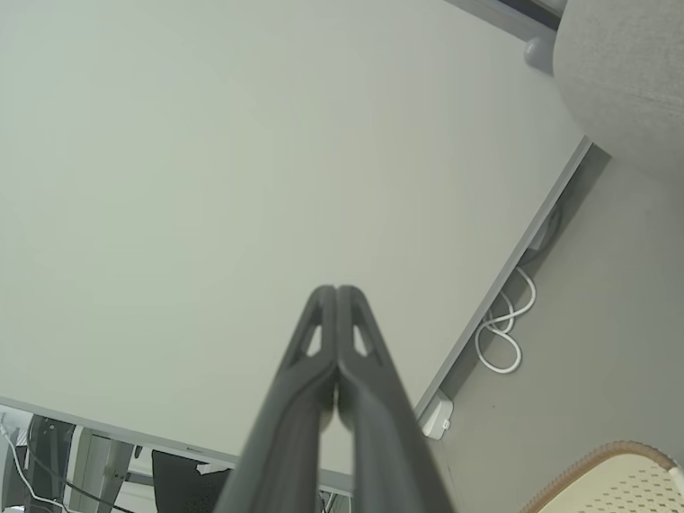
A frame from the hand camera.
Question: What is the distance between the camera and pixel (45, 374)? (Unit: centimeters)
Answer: 85

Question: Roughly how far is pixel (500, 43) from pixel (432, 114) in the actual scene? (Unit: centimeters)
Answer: 14

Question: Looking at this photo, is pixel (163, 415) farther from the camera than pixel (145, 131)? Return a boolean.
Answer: true

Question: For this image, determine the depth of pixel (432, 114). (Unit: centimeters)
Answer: 69

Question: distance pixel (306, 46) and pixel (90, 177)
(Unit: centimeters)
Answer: 39

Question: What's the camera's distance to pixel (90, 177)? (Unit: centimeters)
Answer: 70

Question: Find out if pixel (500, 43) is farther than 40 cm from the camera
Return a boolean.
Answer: true

